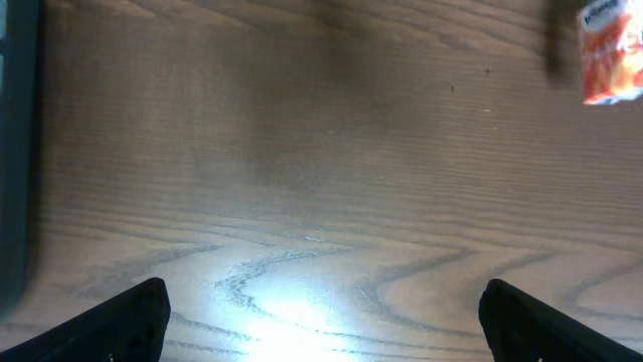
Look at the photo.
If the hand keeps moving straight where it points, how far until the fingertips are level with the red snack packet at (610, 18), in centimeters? 19.0 centimeters
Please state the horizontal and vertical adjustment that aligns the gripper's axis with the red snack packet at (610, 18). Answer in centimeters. 20.6 centimeters right, 7.5 centimeters up
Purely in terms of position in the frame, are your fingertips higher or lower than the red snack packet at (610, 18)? lower
